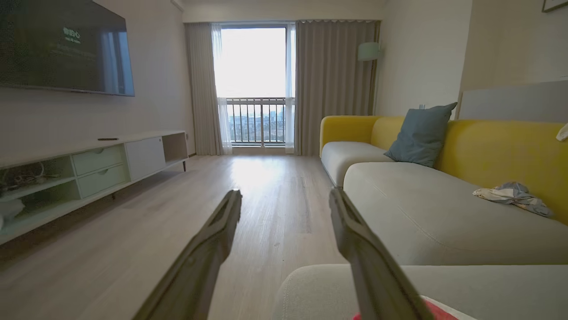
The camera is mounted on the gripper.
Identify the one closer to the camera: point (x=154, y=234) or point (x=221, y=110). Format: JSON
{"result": "point (x=154, y=234)"}
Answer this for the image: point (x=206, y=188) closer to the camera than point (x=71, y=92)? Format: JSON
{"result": false}
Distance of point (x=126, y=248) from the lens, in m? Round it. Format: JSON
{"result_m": 1.2}
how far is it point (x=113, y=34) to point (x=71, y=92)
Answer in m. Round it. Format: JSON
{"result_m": 0.7}
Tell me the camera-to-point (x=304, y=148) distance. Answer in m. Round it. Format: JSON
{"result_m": 3.7}
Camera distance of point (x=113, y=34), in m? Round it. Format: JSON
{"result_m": 1.8}
